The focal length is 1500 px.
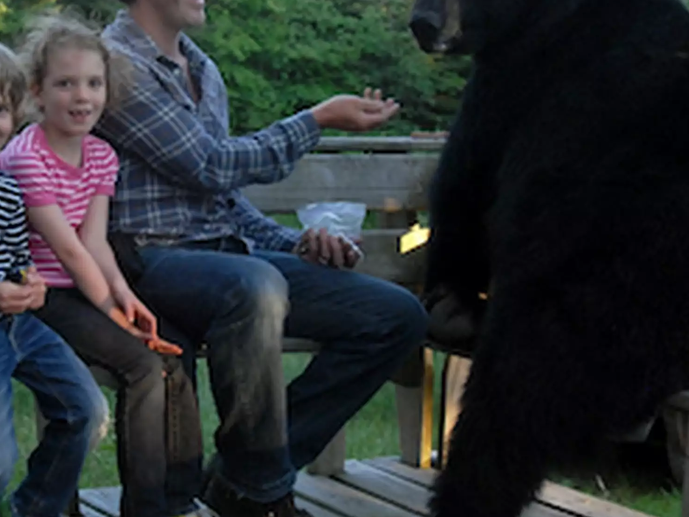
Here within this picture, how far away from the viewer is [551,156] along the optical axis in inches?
128

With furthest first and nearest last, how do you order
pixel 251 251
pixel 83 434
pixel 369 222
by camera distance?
pixel 369 222 → pixel 251 251 → pixel 83 434

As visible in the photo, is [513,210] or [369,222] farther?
[369,222]

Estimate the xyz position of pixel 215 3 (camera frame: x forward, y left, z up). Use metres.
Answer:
(30.74, 2.66, 5.25)

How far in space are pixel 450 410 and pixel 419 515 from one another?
2.59ft

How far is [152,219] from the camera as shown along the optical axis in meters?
3.44

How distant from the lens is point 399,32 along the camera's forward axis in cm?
3226

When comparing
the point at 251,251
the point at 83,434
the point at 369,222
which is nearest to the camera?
the point at 83,434

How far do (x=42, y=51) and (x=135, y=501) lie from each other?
3.26 ft

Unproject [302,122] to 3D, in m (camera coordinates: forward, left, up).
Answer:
(3.56, 0.10, 0.32)

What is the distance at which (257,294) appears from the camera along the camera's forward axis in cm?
326

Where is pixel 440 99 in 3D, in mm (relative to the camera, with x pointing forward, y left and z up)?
(31633, -1989, 3339)

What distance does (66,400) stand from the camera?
3.04m

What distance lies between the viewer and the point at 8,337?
10.0ft

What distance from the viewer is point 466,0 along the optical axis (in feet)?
11.1

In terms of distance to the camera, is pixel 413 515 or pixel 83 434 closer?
pixel 83 434

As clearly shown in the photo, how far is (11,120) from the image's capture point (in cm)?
297

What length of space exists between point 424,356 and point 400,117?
28643 mm

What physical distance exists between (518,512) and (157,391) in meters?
0.80

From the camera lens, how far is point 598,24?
3389 millimetres

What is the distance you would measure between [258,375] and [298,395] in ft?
1.15

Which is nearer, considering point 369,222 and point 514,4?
point 514,4

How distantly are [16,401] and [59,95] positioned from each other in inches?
180
